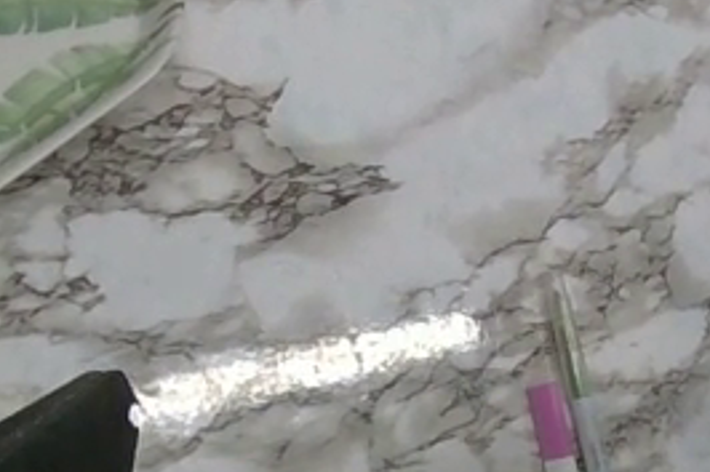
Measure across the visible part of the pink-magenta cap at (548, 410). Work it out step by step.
Physical size ~ 3.1 cm
Endpoints: (542, 382), (560, 458)
Size in the image = sqrt((560 - 542)**2 + (458 - 382)**2) = 78 px
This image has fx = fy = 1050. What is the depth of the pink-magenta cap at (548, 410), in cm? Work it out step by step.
Distance = focal length * physical size / size in the image = 1050 * 3.1 / 78 = 41.7 cm
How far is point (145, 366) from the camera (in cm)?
34.7
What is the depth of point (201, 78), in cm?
37.9
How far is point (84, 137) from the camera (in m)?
0.353
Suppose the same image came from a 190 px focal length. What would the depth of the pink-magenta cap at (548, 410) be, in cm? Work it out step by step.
Distance = focal length * physical size / size in the image = 190 * 3.1 / 78 = 7.6 cm
